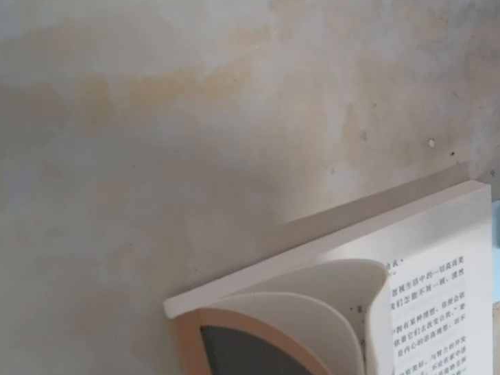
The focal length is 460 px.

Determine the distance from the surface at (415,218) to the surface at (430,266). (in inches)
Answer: It's about 0.9 inches.
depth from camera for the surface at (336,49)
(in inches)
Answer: The depth is 6.4 inches.
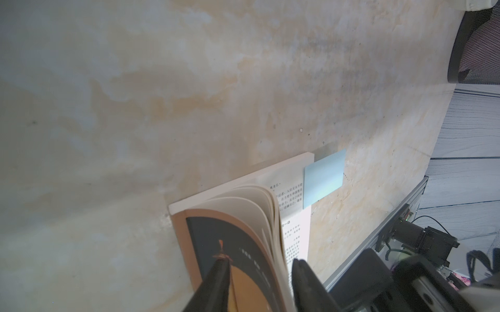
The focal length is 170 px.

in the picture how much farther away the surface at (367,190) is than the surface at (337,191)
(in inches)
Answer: My estimate is 2.8 inches.
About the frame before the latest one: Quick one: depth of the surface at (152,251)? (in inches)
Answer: Around 6.0 inches.
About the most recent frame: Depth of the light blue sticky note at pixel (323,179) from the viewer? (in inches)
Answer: The camera is 8.9 inches from the light blue sticky note at pixel (323,179).
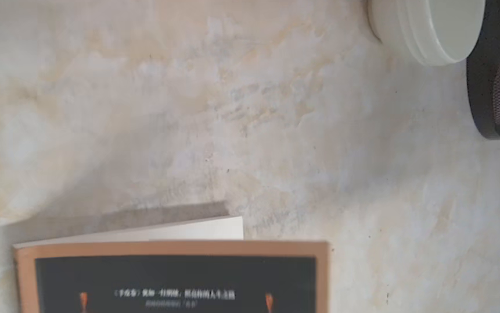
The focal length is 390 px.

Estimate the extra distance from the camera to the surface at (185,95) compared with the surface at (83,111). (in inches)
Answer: 1.9 inches farther.
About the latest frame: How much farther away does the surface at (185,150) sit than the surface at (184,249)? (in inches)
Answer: 2.9 inches.
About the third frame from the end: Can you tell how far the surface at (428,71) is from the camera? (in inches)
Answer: It's about 7.1 inches away.
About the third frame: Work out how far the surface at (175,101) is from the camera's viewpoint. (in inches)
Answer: It's roughly 9.6 inches from the lens.
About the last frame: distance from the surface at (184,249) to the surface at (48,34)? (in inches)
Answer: Estimated: 4.8 inches.
